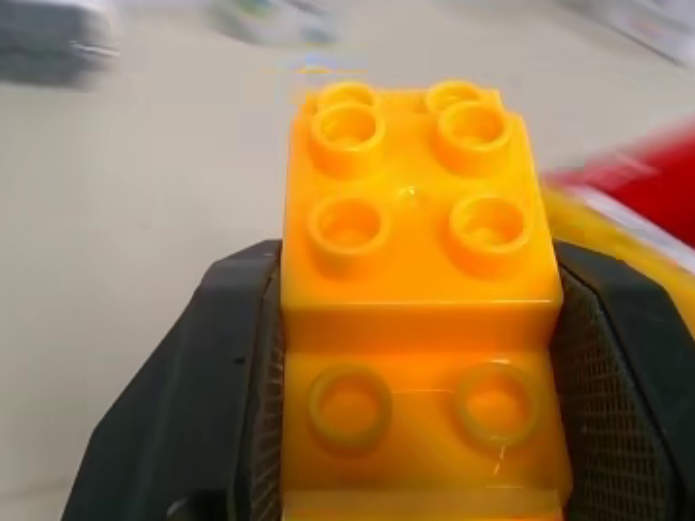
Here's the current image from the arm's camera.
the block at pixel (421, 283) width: 3 centimeters
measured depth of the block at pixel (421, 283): 9 centimeters
